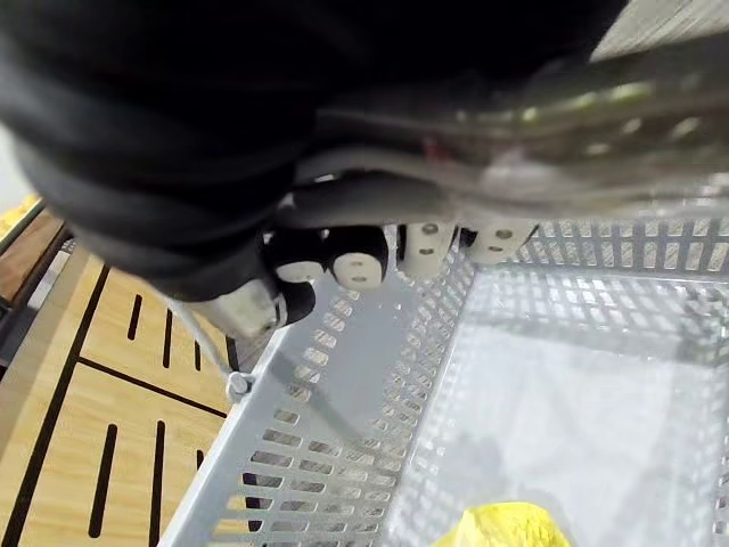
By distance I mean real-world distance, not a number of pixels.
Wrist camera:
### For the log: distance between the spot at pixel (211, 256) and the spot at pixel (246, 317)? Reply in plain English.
The real-world distance between the spot at pixel (211, 256) and the spot at pixel (246, 317) is approximately 27 mm.

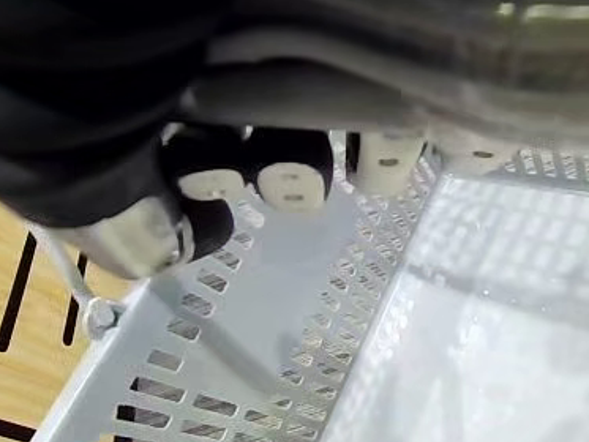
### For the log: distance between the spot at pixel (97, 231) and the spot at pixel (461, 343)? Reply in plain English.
The real-world distance between the spot at pixel (97, 231) and the spot at pixel (461, 343) is approximately 270 mm.

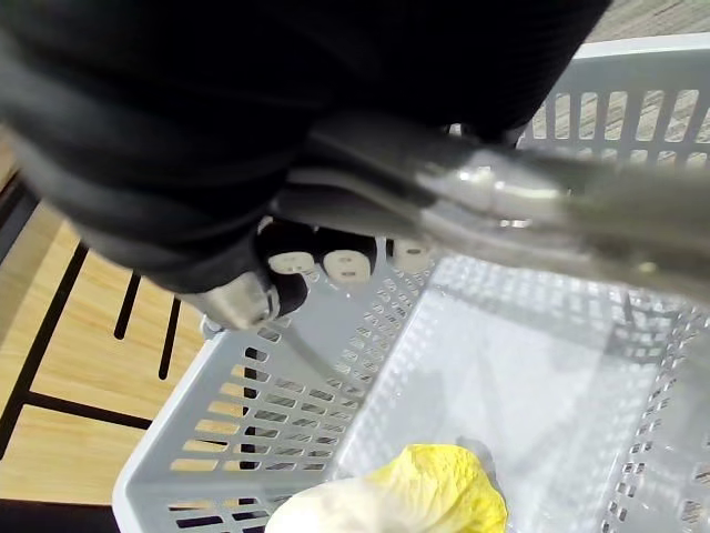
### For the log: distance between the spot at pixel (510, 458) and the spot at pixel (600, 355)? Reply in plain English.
The real-world distance between the spot at pixel (510, 458) and the spot at pixel (600, 355) is approximately 109 mm.

